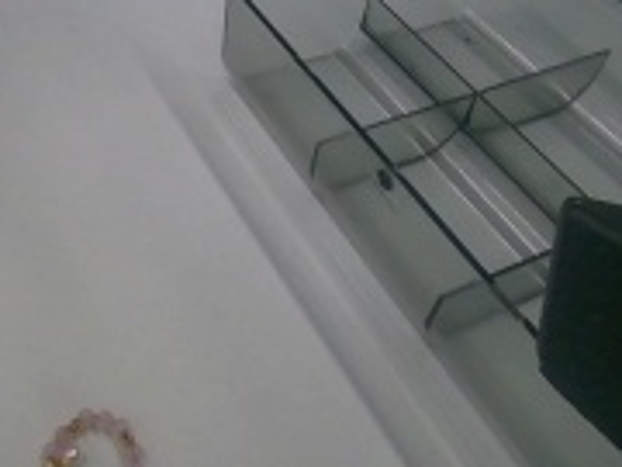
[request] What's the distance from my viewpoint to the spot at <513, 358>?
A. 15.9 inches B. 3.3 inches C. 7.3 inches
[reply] C
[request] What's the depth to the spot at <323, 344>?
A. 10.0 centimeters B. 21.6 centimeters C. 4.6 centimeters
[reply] B
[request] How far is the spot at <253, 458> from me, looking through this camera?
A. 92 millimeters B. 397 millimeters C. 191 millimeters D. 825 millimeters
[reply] C
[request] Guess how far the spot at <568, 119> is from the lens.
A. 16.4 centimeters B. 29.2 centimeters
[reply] B
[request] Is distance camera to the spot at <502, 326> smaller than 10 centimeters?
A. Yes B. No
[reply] B
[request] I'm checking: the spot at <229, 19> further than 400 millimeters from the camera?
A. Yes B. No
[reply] B
